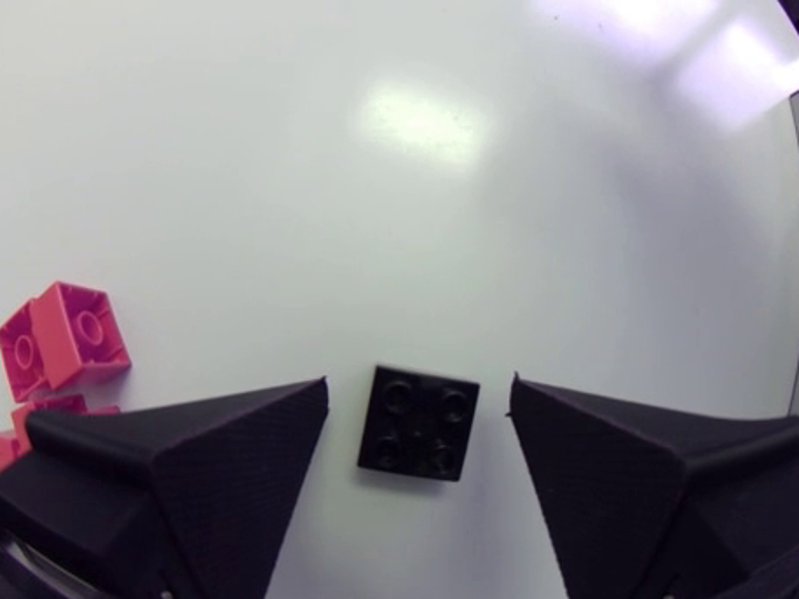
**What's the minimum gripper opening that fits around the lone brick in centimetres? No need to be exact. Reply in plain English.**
About 3 cm across.

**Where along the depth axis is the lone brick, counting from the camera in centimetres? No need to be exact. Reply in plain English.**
The depth is 11 cm.

